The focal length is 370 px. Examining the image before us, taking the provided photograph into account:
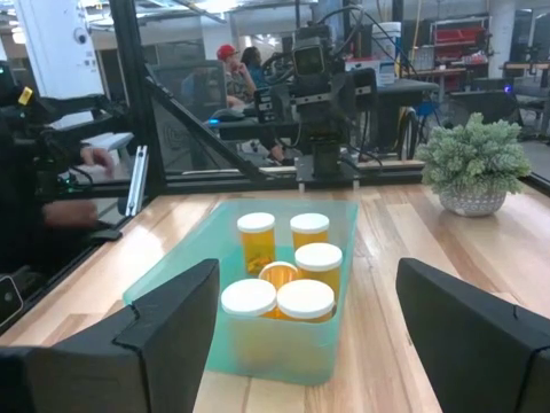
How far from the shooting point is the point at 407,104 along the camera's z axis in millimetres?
1309

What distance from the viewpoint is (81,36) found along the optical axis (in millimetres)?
3245

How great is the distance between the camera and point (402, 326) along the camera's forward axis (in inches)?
13.88

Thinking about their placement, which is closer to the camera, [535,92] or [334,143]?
[334,143]

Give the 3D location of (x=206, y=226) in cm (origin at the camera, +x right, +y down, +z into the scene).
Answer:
(-8.4, 2.5, 45.7)

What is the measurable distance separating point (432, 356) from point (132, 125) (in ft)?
2.484

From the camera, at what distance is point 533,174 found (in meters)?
0.693

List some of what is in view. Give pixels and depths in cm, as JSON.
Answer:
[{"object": "table", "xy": [78, 275], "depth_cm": 49.2}]

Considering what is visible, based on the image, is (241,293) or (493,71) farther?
(493,71)

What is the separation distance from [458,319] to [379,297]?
34.0cm

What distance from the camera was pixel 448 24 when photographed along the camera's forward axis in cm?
360.0

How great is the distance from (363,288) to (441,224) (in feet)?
0.697

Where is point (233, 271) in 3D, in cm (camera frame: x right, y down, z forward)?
(-5.4, 8.3, 47.3)

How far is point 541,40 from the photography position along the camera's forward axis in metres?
3.608

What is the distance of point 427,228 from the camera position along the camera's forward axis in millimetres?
544

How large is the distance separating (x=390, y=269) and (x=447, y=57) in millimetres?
3934

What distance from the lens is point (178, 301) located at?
7.5cm

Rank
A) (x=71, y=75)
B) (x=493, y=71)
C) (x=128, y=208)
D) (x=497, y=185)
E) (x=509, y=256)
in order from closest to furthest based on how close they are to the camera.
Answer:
1. (x=509, y=256)
2. (x=497, y=185)
3. (x=128, y=208)
4. (x=71, y=75)
5. (x=493, y=71)
